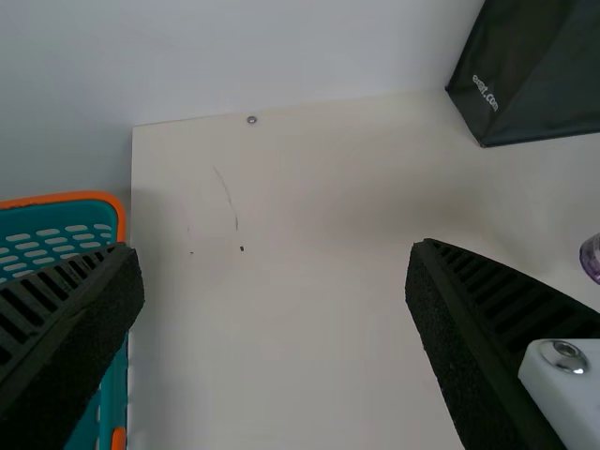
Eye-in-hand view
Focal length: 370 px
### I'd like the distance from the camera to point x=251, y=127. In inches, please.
20.5 in

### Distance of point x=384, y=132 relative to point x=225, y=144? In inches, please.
8.9 in

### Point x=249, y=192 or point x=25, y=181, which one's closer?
Point x=249, y=192

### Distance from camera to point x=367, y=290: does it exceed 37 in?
Nope

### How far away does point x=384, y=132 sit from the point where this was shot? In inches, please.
20.7 in

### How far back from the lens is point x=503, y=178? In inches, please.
19.3 in

